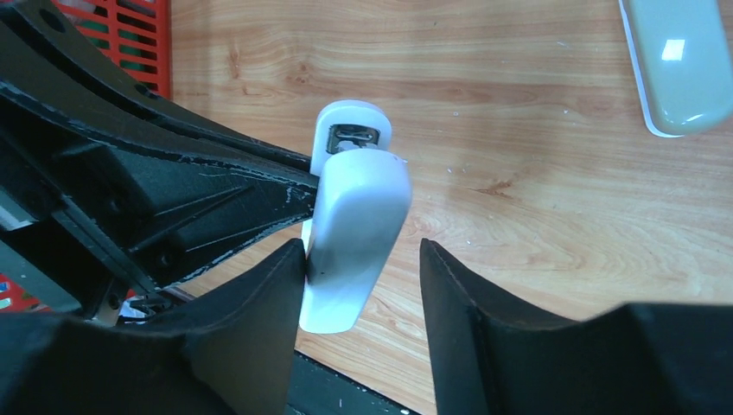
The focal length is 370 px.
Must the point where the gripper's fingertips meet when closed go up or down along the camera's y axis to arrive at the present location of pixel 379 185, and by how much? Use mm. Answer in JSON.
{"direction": "up", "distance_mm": 24}

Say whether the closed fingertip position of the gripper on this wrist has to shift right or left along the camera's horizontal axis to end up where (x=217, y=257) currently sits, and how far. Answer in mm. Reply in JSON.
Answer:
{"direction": "left", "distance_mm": 53}

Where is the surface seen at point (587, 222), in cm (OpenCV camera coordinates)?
(14.0, 1.1, 22.9)

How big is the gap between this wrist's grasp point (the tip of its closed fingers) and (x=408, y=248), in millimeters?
156

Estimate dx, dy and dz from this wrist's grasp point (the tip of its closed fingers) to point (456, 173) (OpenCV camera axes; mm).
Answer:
(74, -41, 119)

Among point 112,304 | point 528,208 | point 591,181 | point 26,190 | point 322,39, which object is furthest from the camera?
point 322,39

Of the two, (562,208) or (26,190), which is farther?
(562,208)

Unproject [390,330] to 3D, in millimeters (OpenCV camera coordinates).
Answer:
(24, 108, 320)

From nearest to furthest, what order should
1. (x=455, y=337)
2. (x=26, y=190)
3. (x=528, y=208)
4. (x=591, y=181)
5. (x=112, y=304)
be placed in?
1. (x=455, y=337)
2. (x=26, y=190)
3. (x=112, y=304)
4. (x=591, y=181)
5. (x=528, y=208)

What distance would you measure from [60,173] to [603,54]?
0.26 meters

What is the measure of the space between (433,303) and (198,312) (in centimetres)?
6.4

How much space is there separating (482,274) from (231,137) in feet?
0.66

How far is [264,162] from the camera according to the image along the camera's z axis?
0.466 ft

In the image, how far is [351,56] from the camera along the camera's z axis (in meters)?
0.30

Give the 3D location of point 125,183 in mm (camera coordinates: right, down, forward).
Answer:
(-83, -8, 129)

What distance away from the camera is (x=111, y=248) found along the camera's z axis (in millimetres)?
127

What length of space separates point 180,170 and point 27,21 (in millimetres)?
58

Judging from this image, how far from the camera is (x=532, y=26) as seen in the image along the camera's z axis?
22.8cm

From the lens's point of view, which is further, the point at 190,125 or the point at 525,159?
the point at 525,159

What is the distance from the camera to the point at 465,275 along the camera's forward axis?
10.3cm

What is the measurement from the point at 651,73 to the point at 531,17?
0.290ft

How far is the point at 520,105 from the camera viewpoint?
0.783 ft

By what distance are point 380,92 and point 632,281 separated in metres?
0.21

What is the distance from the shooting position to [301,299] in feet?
0.43

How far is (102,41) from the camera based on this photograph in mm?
357

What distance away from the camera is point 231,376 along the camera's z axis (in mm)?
66

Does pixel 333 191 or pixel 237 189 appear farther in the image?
pixel 237 189
